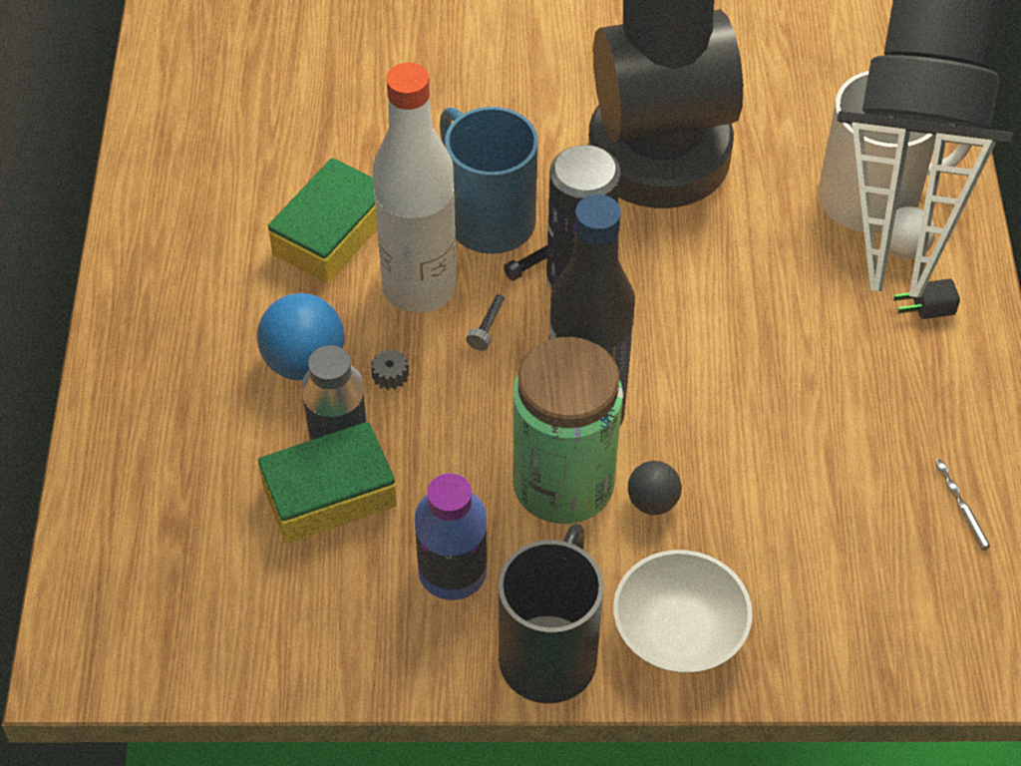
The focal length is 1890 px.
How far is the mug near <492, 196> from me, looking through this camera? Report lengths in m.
1.48 m
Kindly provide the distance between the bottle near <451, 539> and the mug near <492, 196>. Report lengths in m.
0.32 m
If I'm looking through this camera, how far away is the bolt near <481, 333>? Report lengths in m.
1.46 m
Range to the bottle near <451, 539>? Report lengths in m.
1.28 m
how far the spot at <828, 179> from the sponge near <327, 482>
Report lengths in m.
0.49 m
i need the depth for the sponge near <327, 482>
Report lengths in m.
1.36 m
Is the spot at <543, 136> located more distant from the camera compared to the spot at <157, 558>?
yes
